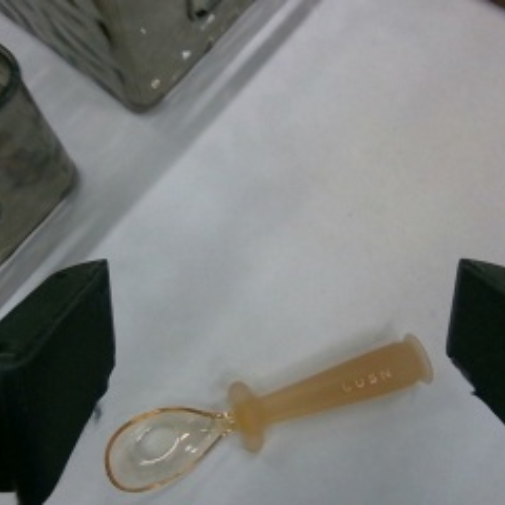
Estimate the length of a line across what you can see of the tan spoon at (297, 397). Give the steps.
Physical span ≈ 13.7 cm
Edge pixels: (105, 466), (424, 352)
Span in pixels = √((424 − 105)² + (466 − 352)²) = 339 px
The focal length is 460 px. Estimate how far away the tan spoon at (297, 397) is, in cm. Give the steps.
Depth = focal length × physical span / span in pixels = 460 × 13.7 / 339 = 18.6 cm
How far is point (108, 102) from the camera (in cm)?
20.8
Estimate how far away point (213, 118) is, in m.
0.21
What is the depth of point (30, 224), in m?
0.18
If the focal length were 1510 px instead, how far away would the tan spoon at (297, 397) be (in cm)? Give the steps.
Depth = focal length × physical span / span in pixels = 1510 × 13.7 / 339 = 61.0 cm
